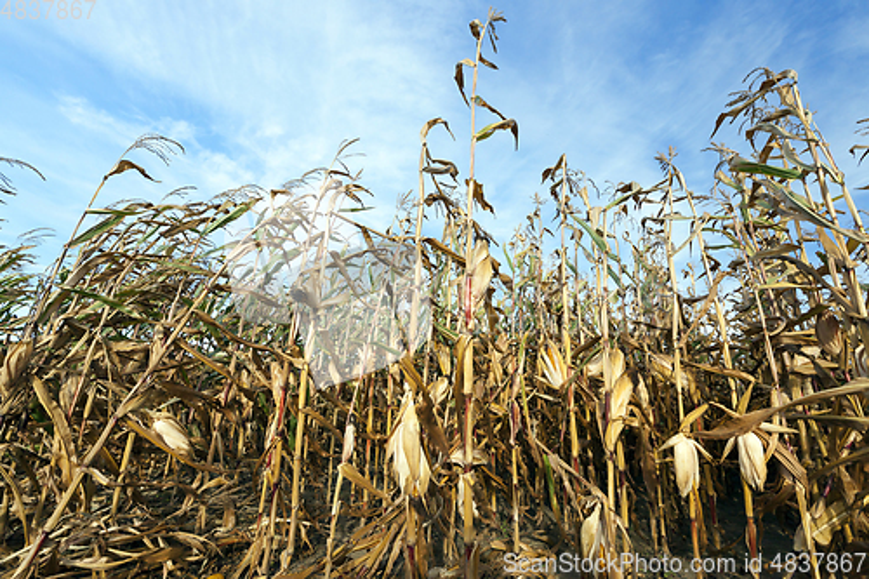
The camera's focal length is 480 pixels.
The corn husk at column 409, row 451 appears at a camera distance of 1.167 metres.
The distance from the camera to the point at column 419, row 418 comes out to 1.203 metres.
